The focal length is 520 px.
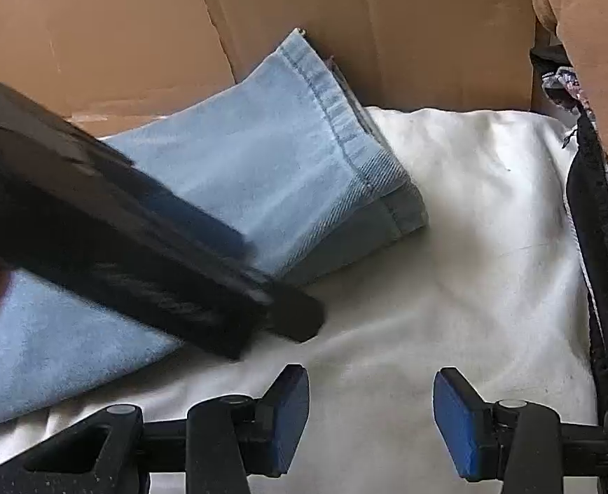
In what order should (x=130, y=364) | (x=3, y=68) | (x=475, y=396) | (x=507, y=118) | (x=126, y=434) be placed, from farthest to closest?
(x=3, y=68) > (x=507, y=118) > (x=130, y=364) > (x=475, y=396) > (x=126, y=434)

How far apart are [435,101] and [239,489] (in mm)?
350

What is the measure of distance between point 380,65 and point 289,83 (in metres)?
0.067

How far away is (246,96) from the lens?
379 mm

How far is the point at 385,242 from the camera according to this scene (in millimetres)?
255

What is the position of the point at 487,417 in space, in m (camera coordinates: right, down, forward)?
(0.036, 0.034, 0.096)

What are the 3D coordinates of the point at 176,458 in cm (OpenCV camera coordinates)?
(-2.5, 3.9, 9.1)

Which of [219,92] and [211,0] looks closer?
[211,0]

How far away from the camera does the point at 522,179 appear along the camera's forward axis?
27.1 cm

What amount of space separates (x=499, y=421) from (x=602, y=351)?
0.124 metres

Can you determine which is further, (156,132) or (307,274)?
(156,132)

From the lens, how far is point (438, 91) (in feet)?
1.189

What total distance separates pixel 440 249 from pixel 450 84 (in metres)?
0.163

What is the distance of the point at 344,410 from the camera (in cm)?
19.2

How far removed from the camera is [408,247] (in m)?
0.253

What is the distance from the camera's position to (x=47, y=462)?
0.248 feet

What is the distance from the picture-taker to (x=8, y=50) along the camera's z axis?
489 millimetres

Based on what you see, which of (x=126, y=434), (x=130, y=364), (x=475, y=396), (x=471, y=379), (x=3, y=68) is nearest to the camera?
(x=126, y=434)

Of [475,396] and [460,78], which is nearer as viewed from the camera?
[475,396]

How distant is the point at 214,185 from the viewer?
317mm

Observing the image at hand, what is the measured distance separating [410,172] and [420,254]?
6.0cm

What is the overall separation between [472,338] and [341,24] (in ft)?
0.792

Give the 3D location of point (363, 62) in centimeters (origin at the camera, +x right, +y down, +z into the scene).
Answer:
(4.0, -13.5, 36.2)
